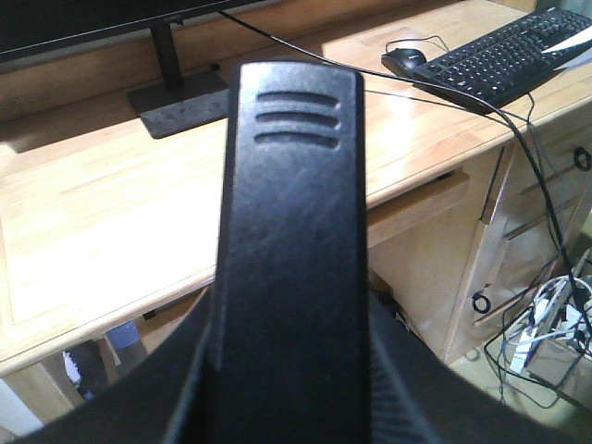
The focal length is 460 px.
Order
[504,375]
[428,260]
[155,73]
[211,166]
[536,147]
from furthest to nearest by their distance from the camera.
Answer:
[504,375] > [428,260] > [155,73] > [536,147] > [211,166]

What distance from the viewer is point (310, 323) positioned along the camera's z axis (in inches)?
3.45

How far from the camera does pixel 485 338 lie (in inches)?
46.45

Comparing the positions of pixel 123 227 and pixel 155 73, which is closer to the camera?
pixel 123 227

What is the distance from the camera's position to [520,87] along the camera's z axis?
736mm

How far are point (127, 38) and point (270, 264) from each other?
836 millimetres

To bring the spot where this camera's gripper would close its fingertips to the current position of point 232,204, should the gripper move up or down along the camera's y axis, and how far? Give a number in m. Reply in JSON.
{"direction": "up", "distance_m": 0.029}

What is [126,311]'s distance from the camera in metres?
0.467

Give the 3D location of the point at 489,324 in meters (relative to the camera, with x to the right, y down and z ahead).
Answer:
(0.507, 0.306, 1.137)

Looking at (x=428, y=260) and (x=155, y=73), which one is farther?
(x=428, y=260)

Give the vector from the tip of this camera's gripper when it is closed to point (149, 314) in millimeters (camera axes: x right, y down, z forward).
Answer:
(-156, 101, 404)

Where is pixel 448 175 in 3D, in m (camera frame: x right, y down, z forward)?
(0.244, -0.038, 0.685)

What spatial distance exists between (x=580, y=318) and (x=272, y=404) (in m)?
1.364

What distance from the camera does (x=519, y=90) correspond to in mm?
734

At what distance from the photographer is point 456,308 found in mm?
1030

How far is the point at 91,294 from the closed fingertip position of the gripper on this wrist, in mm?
421

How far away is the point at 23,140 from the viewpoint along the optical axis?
74.3 cm

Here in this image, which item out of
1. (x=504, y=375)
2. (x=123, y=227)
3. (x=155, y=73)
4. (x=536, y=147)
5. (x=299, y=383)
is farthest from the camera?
(x=504, y=375)

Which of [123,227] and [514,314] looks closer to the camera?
[123,227]

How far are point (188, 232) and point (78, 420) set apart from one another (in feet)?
1.615

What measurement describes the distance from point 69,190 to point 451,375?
2.094ft

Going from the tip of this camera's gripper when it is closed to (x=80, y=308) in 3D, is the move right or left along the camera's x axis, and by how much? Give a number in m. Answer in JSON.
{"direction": "left", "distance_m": 0.210}

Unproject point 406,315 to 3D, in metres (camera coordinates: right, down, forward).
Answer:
(0.327, 0.311, 1.232)

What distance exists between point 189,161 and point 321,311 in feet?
1.967

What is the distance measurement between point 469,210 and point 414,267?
284 millimetres

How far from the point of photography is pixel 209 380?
8.4cm

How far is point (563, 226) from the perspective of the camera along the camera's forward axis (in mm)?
1049
